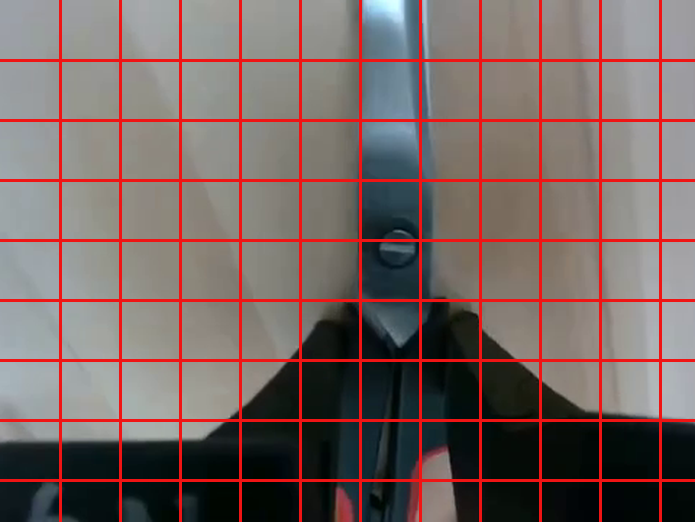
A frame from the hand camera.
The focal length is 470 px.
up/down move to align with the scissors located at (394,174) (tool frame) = 1.6 inches up.
